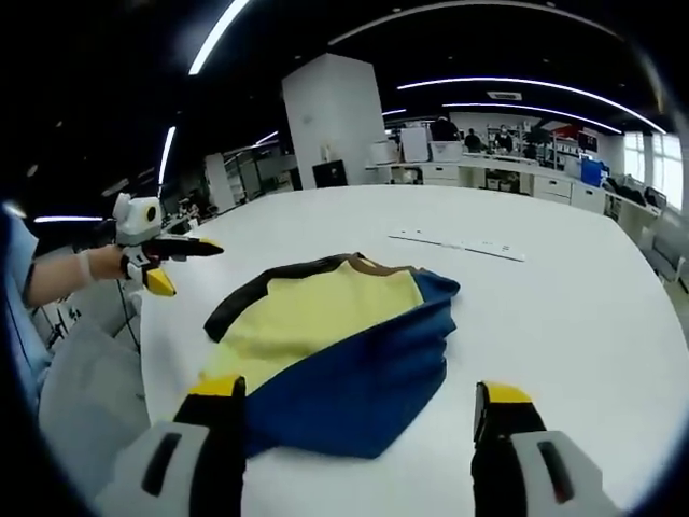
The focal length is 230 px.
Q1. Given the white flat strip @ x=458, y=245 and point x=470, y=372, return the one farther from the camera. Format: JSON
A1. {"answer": "white flat strip @ x=458, y=245"}

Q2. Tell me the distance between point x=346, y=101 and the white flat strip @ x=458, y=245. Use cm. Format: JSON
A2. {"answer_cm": 287.9}

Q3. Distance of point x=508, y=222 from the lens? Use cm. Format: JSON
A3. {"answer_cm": 47.6}

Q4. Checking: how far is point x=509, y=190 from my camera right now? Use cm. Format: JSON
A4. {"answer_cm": 337.3}

